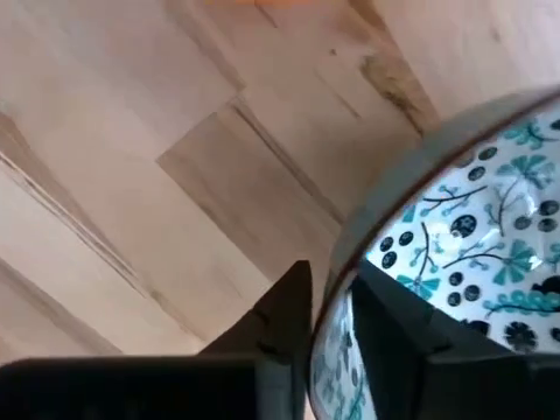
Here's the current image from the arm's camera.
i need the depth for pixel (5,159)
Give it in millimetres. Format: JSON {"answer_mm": 147}
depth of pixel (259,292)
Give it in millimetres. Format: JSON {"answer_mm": 167}
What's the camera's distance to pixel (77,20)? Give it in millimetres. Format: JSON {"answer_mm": 121}
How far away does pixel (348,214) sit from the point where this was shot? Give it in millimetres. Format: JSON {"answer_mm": 144}
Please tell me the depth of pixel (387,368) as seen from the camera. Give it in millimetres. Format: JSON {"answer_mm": 74}
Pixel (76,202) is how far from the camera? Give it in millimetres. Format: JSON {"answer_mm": 153}
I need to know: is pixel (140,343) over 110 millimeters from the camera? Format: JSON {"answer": true}
